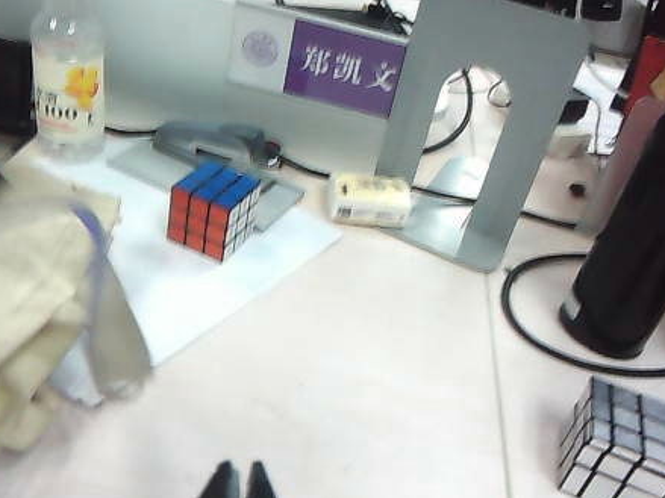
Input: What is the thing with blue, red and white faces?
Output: A Rubik's-style puzzle cube
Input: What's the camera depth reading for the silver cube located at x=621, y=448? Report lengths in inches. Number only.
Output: 17.7
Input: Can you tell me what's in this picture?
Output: A pale desk holds two puzzle cubes, a stapler on white paper, a clear bottle, a grey metal bookend, a small pale yellow packet and a black cylinder, with a purple name plate behind and beige cloth on the left.
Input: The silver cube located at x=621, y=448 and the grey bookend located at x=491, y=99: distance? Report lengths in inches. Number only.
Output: 26.7
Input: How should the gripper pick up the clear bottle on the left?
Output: Grip it gently around the middle and keep it upright, so the plastic isn't crushed and nothing inside can spill.
